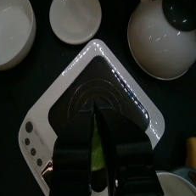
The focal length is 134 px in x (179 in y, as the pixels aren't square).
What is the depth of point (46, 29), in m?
0.250
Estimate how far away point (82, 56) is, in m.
0.203
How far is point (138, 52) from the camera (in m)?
0.212
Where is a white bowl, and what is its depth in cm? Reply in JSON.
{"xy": [4, 28], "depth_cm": 24.5}
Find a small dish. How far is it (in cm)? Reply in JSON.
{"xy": [77, 12], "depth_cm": 25.1}
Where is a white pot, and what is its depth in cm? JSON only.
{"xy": [165, 32], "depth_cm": 18.6}
